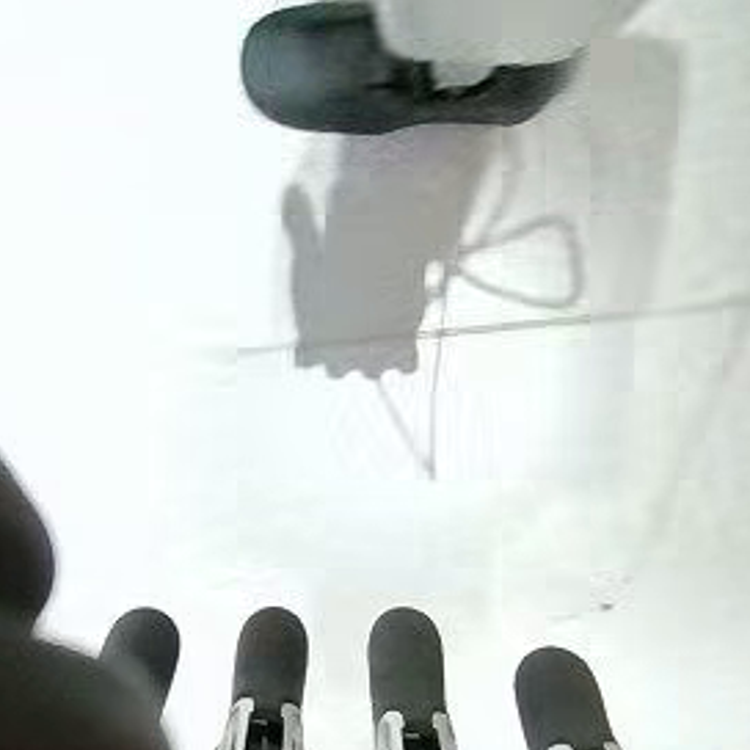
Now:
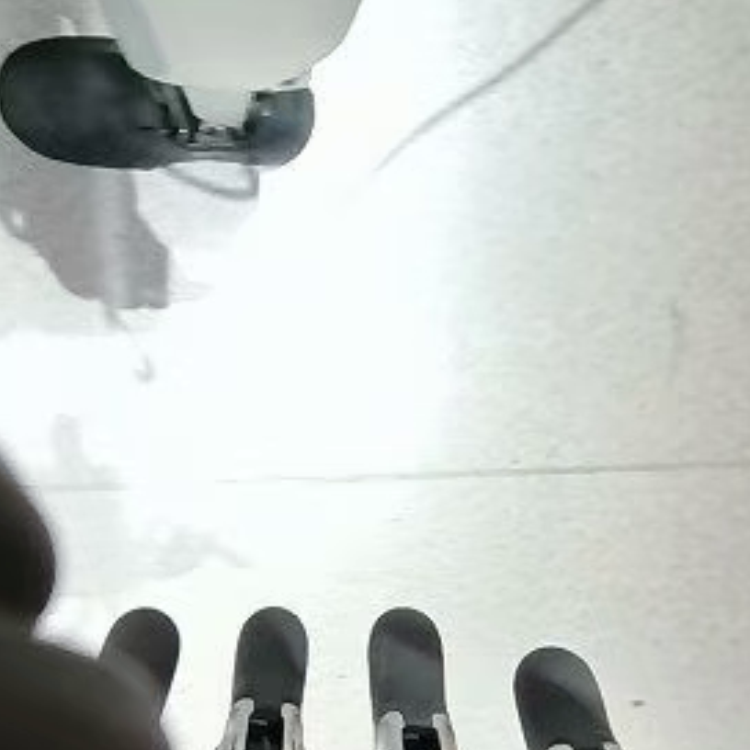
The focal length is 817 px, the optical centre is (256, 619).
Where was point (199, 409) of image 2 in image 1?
[50, 303]
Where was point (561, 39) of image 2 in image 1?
out of view
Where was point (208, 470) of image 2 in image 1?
[63, 367]
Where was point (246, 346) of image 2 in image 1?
[89, 232]
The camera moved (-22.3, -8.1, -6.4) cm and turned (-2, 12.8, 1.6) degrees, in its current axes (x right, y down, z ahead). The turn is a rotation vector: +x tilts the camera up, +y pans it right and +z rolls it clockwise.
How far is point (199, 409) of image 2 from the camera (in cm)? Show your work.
Match in image 1: (50, 303)
Lens distortion: small
Without the rotation = (50, 303) rotated by (2, -12.8, -1.6) degrees = (-175, 249)
Disparity in x = -175 - 199 = -374 px
Pixels from centre = -175 - 256 = -431 px
Depth = (focal length · move right - pixels from centre · move ahead) / disparity = (817 · (-22.3) - (-431) · (-6.4)) / (-374) = (-18219.1 - 2758.4) / (-374) = -20977.5 / (-374) = 56.1 cm
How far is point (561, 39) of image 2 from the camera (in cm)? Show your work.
Match in image 1: out of view, so can't triangulate
Depth ≈ 49.4 cm
